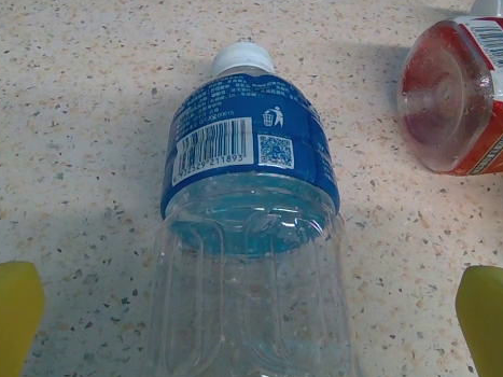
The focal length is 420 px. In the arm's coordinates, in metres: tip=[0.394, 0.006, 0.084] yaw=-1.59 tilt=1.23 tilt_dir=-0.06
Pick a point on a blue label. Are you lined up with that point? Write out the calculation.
Blue label: at (243, 122)
Going straight down, the gripper lands at: (223, 373)
Gap right in the image: about 0.000 m
Gap up in the image: about 0.060 m
Image right, in the arm's axes = (cos(yaw), sin(yaw)) = (cos(-1.59), sin(-1.59)) = (-0.019, -1.000)
Image up, in the arm's axes = (-sin(yaw), cos(yaw)) = (1.000, -0.019)
Move = gap right * image right + gap up * image up = 0.000 * (-0.019, -1.000) + 0.060 * (1.000, -0.019) = (0.060, -0.001) m
Goal = tip + move = (0.394, 0.006) + (0.060, -0.001) = (0.454, 0.005) m
Length of the move = sqrt(0.060^2 + (-0.001)^2) = 0.060 m
Lined up (within 0.02 m)? 0.060 >= 0.02, so no
